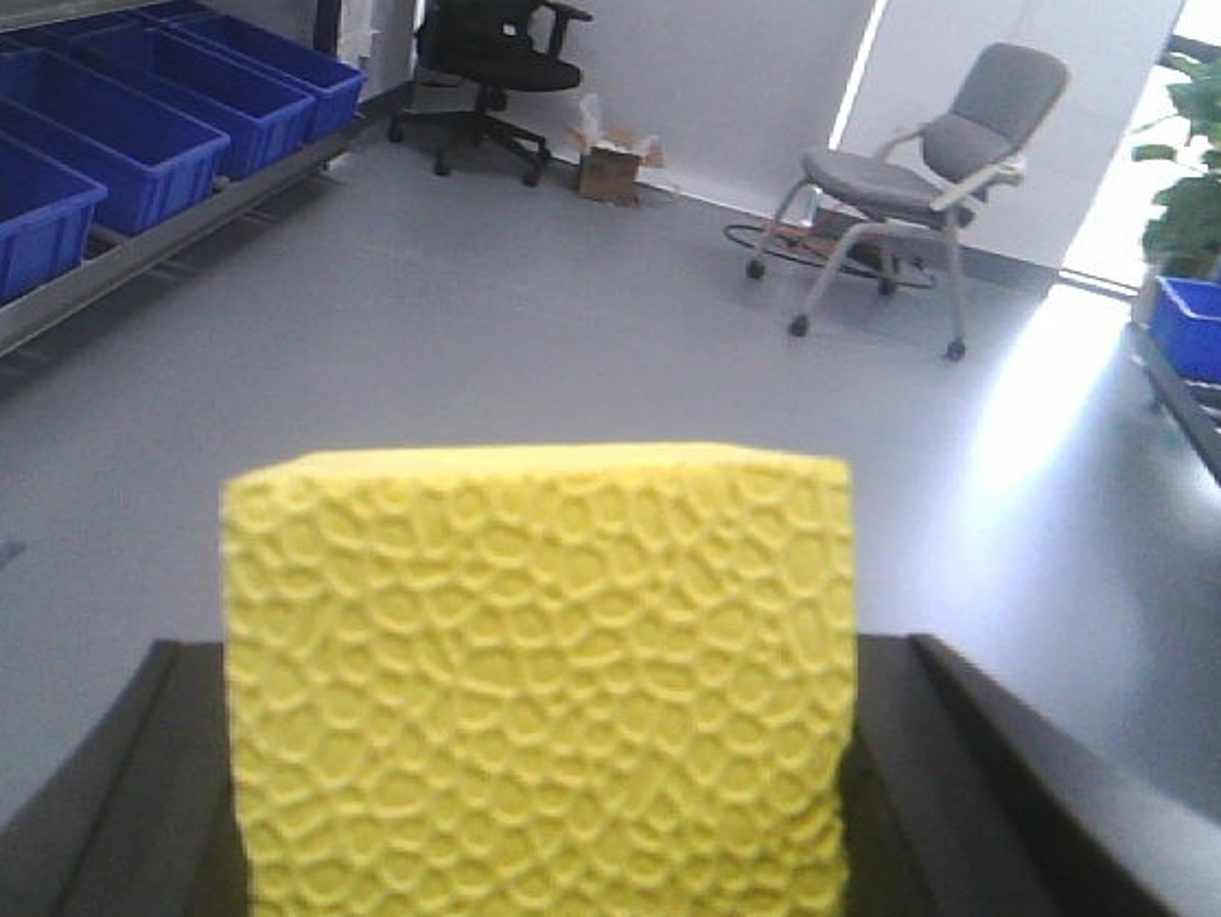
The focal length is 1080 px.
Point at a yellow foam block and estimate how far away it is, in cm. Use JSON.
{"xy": [541, 681], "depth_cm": 8.9}
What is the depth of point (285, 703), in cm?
8.7
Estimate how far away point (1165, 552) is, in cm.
248.3
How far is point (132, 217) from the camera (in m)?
2.199
